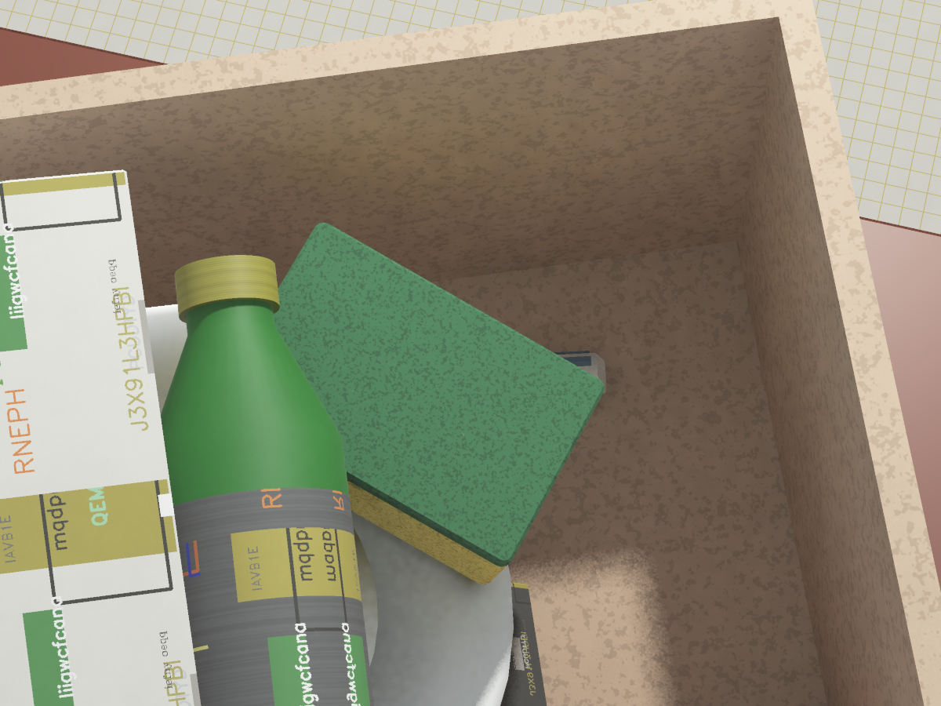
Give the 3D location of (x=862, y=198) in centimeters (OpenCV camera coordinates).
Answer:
(28.0, -11.1, 190.8)

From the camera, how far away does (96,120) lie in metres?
0.822

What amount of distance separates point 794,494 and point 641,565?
0.059m

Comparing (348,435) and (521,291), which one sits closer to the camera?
(348,435)

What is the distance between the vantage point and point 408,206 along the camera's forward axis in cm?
91.1

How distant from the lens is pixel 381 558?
85.2cm

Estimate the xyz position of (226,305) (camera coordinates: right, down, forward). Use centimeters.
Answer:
(-7.1, -1.4, 77.6)

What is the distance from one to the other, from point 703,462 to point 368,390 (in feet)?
0.584

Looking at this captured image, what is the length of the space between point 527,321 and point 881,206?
0.983 meters

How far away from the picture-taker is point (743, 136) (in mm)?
897

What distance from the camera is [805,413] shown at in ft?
2.865

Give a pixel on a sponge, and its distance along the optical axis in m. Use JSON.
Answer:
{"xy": [431, 402], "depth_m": 0.813}

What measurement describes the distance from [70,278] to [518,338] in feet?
0.534

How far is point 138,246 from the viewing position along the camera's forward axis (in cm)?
91.0

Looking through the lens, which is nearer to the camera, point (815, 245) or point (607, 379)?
point (815, 245)

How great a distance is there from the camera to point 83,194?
28.45 inches

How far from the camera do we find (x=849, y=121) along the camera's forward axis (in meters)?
1.931

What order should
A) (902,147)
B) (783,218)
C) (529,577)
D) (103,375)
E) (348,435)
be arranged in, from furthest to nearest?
(902,147) > (529,577) > (783,218) > (348,435) > (103,375)
